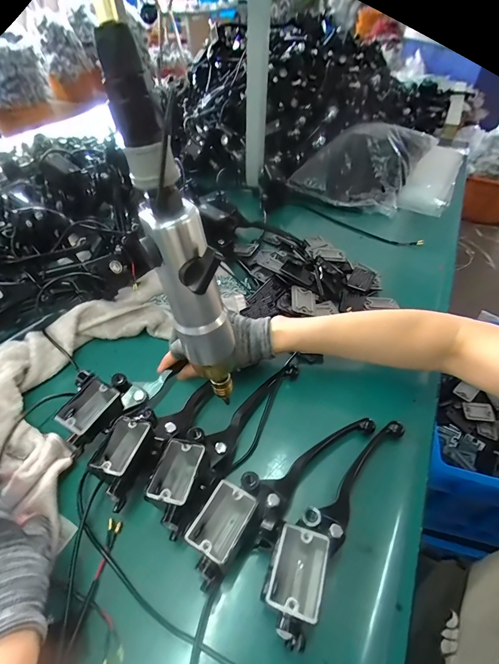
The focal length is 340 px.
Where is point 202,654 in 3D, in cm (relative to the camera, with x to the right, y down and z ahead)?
(-3.4, 23.7, 24.6)

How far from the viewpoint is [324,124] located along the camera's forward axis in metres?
0.907

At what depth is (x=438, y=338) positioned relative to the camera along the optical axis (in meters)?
0.342

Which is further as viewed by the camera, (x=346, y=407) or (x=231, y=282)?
(x=231, y=282)

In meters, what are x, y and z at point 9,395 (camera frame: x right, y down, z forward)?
(-0.264, 0.069, 0.370)

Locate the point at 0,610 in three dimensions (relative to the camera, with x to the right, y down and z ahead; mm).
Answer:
(-151, 170, 204)

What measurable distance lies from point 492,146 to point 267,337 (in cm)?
246.8

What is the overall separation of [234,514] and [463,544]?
2.282 ft

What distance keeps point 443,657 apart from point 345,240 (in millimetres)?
637

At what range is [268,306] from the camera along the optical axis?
0.471 m

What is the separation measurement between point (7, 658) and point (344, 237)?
72.7cm

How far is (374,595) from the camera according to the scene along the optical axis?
27.6cm

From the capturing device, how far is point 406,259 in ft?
2.180

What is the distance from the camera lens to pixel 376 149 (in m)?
0.750

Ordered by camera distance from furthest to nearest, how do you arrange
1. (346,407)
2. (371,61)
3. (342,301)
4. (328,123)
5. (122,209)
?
(371,61), (328,123), (122,209), (342,301), (346,407)

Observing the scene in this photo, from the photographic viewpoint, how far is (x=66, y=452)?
0.345 metres

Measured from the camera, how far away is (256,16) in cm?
60.7

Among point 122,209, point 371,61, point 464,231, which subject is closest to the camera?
point 122,209

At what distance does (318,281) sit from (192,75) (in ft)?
3.817

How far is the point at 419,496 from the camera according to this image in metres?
0.327

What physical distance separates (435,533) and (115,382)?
765mm

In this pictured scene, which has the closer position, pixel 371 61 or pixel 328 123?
pixel 328 123
